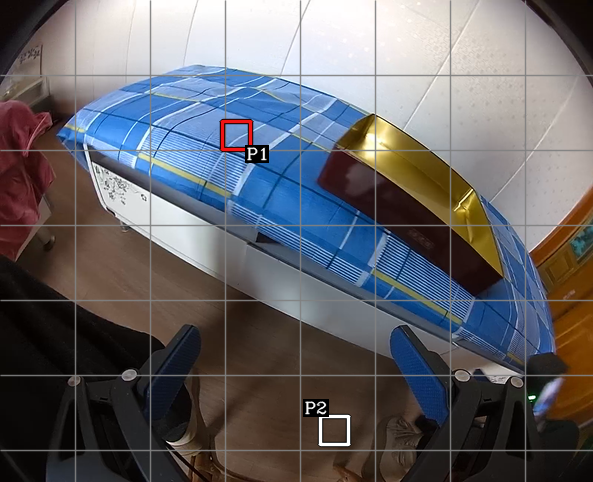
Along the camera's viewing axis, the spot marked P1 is 263 mm out.
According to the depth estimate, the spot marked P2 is 443 mm from the camera.
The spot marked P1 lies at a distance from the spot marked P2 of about 647 mm.
